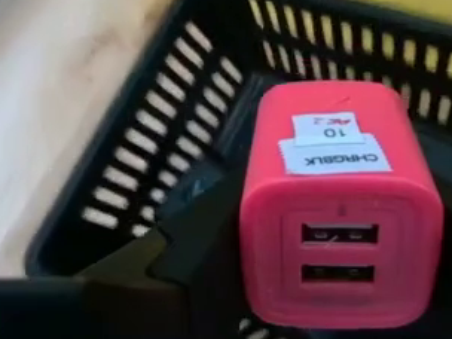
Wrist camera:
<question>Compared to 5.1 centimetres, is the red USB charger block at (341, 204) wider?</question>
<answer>no</answer>
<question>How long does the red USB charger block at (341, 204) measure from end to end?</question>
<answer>5.0 centimetres</answer>
